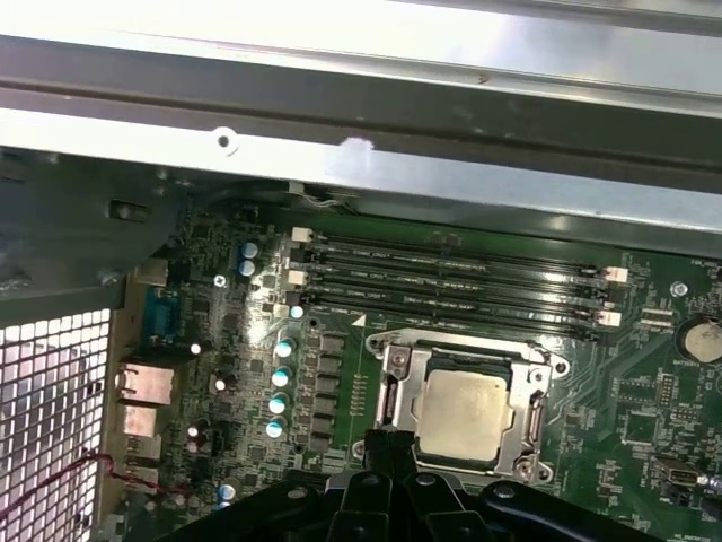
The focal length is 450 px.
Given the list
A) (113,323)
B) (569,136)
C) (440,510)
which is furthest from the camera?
(113,323)

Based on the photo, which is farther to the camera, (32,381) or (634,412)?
(634,412)

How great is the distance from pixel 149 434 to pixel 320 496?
0.435 ft

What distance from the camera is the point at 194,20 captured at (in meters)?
0.245

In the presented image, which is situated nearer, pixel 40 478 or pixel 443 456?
pixel 40 478

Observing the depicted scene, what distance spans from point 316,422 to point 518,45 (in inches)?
8.95

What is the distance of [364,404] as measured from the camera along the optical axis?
0.750 feet

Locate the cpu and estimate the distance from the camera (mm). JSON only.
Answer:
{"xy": [460, 414], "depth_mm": 219}

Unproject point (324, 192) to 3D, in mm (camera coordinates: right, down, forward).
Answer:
(-15, -37, 199)

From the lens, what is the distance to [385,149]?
0.075 metres

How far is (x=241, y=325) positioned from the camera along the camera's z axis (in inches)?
9.02

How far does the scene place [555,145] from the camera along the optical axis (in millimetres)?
73

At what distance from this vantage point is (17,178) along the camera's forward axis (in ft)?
0.337

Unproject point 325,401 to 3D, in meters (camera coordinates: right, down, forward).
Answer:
(-0.016, 0.062, 0.223)

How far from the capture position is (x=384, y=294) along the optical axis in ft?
0.737

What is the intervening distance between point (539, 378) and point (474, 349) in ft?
0.113

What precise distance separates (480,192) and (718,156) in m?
0.039

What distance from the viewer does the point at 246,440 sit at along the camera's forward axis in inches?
9.13
